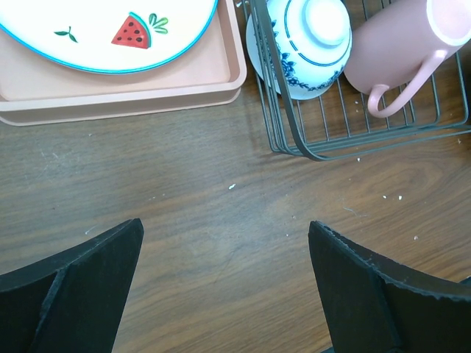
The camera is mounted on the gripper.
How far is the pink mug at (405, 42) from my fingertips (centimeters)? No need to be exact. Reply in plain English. The pink mug at (405, 42) sits 25 centimeters from the gripper's fingertips.
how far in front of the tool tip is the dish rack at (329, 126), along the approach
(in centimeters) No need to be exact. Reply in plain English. The approach depth from the fingertips to the dish rack at (329, 126) is about 20 centimeters.
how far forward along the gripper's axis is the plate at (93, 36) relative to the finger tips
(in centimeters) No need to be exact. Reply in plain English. In the gripper's forward direction, the gap from the tips to the plate at (93, 36) measures 18 centimeters.
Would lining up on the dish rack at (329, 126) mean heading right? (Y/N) Y
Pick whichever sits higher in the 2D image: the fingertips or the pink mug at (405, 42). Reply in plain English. In the 2D image, the pink mug at (405, 42) appears higher than the fingertips.
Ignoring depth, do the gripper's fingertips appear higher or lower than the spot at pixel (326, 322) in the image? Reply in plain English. In the image, the gripper's fingertips appear higher than the spot at pixel (326, 322).
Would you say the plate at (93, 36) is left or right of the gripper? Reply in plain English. To reach the plate at (93, 36), the hand has to go left.
